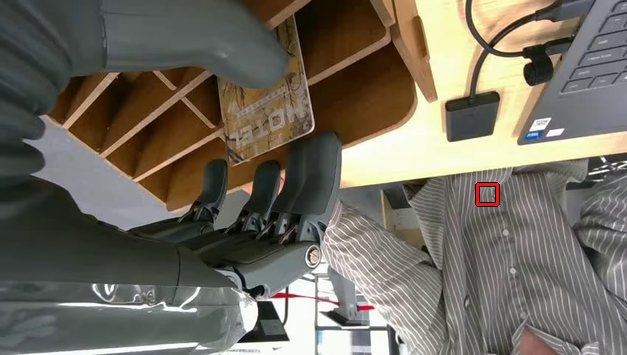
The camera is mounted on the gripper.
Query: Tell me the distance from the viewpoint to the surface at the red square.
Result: ~550 millimeters
